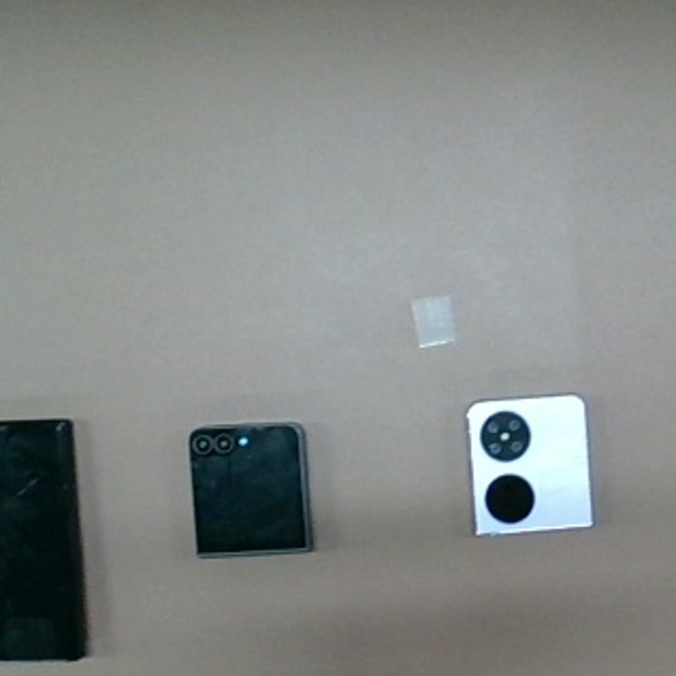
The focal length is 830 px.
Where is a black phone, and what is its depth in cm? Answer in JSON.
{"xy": [15, 463], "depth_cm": 52.3}
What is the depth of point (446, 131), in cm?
51.3
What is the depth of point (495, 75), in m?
0.510
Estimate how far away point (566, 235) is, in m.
0.520
